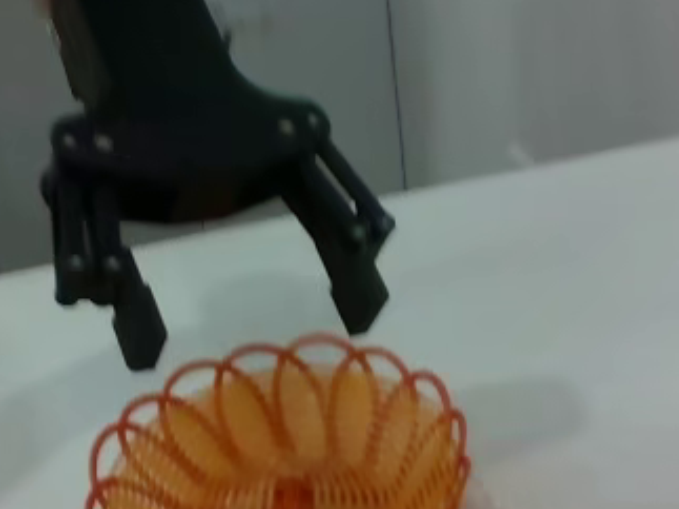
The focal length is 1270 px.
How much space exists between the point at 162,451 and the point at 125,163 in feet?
0.402

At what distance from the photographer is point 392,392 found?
0.491 metres

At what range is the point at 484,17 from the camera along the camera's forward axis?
185.3cm

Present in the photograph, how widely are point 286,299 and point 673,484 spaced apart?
24.6 centimetres

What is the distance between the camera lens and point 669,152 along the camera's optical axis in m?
0.827

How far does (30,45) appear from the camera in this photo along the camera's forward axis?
206.9 cm

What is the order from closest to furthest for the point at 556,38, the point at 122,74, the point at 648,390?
the point at 122,74
the point at 648,390
the point at 556,38

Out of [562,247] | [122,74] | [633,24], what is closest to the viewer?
[122,74]

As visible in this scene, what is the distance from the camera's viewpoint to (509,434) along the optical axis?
548mm

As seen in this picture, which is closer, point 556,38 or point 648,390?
point 648,390

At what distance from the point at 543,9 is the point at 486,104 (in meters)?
0.288

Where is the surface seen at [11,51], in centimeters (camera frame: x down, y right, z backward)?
(-33.0, -53.3, -206.6)

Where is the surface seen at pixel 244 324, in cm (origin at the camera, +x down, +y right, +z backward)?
(3.7, -4.9, -66.0)

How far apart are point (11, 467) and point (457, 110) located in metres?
1.572

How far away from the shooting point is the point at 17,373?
632 mm

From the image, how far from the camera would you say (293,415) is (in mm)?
502

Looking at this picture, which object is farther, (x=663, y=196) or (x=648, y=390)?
(x=663, y=196)

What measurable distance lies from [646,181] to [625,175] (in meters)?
0.017

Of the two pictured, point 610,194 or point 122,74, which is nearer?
point 122,74

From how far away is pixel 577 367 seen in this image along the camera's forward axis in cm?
59.5

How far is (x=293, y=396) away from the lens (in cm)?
50.3

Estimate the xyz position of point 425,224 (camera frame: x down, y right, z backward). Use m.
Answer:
(-0.018, 0.051, -0.759)
